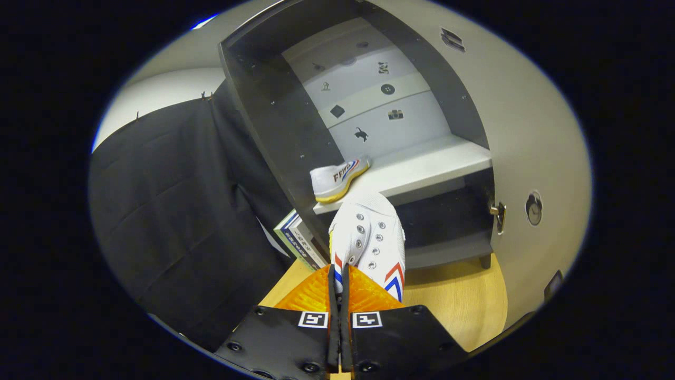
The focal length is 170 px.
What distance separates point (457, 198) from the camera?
401 millimetres

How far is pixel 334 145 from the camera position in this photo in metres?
0.48

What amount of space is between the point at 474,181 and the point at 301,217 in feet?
1.34

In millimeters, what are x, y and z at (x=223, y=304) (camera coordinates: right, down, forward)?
(-623, 647, 563)

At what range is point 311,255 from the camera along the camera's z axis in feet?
1.51

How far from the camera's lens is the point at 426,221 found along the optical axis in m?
0.39

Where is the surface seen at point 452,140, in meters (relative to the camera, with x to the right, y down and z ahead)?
(0.259, -0.153, 0.327)

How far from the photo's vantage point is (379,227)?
16.0 centimetres

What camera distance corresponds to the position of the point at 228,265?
2.179 ft

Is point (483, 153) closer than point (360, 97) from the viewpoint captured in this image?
Yes

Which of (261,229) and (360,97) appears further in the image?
(261,229)

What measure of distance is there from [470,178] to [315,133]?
17.02 inches

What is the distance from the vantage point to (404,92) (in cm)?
36.4

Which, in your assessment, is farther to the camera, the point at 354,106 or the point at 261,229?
the point at 261,229

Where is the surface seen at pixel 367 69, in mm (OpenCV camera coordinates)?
(70, -412, 356)

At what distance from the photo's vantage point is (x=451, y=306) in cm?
23.3

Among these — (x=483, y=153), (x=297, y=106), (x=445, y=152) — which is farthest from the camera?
(x=297, y=106)

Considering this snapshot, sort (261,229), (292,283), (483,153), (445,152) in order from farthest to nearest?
(261,229) → (292,283) → (445,152) → (483,153)

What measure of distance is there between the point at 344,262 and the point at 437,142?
1.260ft

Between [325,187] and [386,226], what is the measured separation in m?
0.15

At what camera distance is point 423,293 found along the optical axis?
306 mm

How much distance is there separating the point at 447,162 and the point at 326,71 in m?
0.46

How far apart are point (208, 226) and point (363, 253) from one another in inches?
32.73
